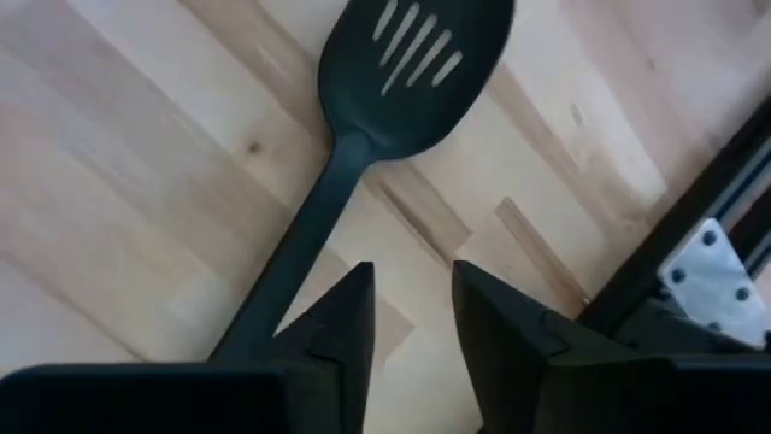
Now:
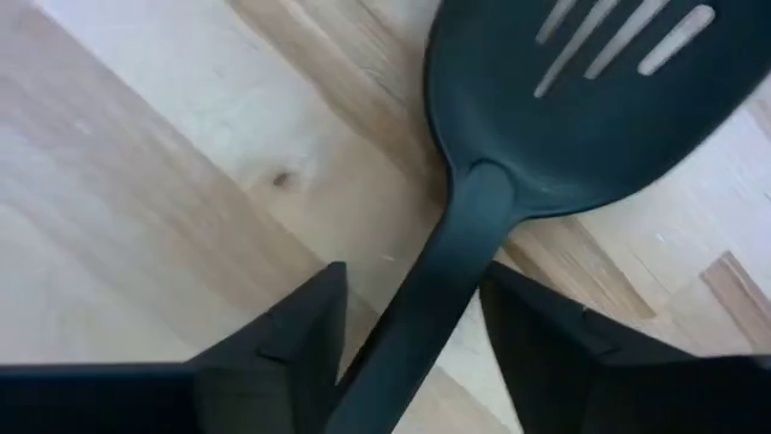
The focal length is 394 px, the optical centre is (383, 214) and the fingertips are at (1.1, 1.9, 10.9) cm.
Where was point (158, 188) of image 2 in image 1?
[183, 158]
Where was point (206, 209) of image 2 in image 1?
[210, 167]
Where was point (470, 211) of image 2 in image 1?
[345, 157]
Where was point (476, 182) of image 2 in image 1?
[348, 140]
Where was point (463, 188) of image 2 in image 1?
[341, 144]
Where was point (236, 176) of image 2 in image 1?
[228, 147]
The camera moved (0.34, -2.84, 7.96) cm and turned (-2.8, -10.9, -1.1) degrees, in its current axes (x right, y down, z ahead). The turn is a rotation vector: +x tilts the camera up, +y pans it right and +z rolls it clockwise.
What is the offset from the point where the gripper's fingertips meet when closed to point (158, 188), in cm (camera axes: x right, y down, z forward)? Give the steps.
In image 1: (183, 158)
Lens distortion: small
Without the rotation = (183, 158) rotated by (2.8, 10.9, 1.1) degrees = (270, 140)
Shift in x = 270 - 158 = 112 px
Pixels from centre = 270 - 383 = -113 px
Depth = (focal length · move right - pixels from centre · move ahead) / shift = (394 · 0.34 - (-113) · 7.96) / 112 = (133.96 - (-899.48)) / 112 = 1033.44 / 112 = 9.2 cm
Right of the camera = (x - centre x) · depth / focal length = (158 - 383) · 9.2 / 394 = -5.3 cm
Down from the camera = (y - centre y) · depth / focal length = (188 - 214) · 9.2 / 394 = -0.6 cm
Offset = (right, down, depth) - fingertips = (-5.3, -0.6, 9.2) - (1.1, 1.9, 10.9) = (-6.4, -2.5, -1.7) cm
Would closing now pinch that exact spot? no
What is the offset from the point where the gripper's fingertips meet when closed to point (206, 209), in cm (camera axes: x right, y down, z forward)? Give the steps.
In image 1: (210, 167)
Lens distortion: small
Without the rotation = (210, 167) rotated by (2.8, 10.9, 1.1) degrees = (294, 148)
Shift in x = 294 - 206 = 88 px
Pixels from centre = 294 - 383 = -89 px
Depth = (focal length · move right - pixels from centre · move ahead) / shift = (394 · 0.34 - (-89) · 7.96) / 88 = (133.96 - (-708.44)) / 88 = 842.4 / 88 = 9.6 cm
Right of the camera = (x - centre x) · depth / focal length = (206 - 383) · 9.6 / 394 = -4.3 cm
Down from the camera = (y - centre y) · depth / focal length = (209 - 214) · 9.6 / 394 = -0.1 cm
Offset = (right, down, depth) - fingertips = (-4.3, -0.1, 9.6) - (1.1, 1.9, 10.9) = (-5.4, -2.0, -1.3) cm
Would closing now pinch that exact spot? no
